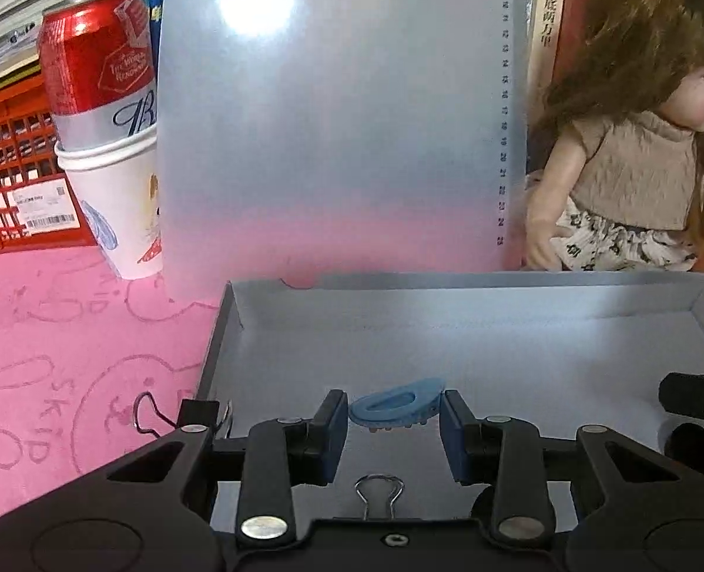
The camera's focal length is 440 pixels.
The distance separating the translucent clipboard at (334, 101) and the blue hair clip at (396, 408) is roughly 17.6 centimetres.
Point (116, 450) and point (358, 235) are 18.0 centimetres apart.
The distance of the paper cup at (117, 201) from the shallow grey box at (516, 283) is about 23.2 centimetres.
From where the picture was taken, the translucent clipboard at (334, 101) is about 23.9 centimetres away.
Between the paper cup at (117, 201) and the blue hair clip at (396, 408), the one more in the foreground is the blue hair clip.
The segment joining the silver binder clip at (379, 493) and the red can at (99, 54) has a length of 24.5 centimetres.
The camera is separated from the red can at (99, 54) by 17.4 centimetres.
